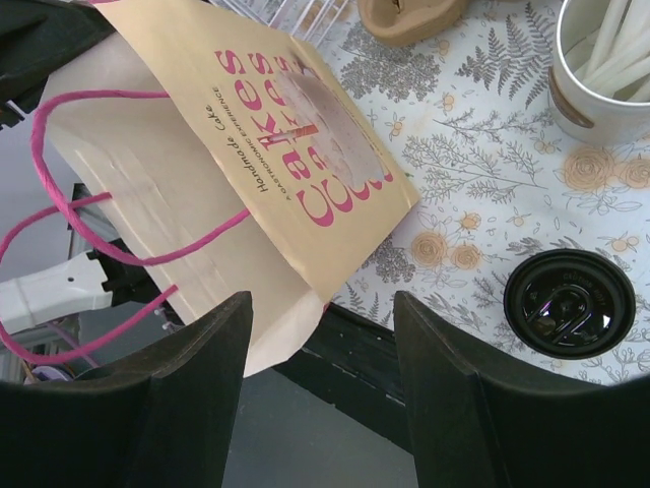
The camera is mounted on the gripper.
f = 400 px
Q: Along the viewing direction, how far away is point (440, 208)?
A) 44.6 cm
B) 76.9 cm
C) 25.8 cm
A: A)
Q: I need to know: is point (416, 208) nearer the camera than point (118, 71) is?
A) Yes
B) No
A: B)
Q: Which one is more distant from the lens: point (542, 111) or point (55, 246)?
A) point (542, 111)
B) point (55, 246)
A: B)
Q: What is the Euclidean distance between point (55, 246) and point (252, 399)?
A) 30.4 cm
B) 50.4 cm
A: B)
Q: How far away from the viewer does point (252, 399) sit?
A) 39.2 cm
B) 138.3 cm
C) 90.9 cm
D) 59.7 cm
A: D)
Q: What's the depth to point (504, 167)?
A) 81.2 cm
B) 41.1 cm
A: B)
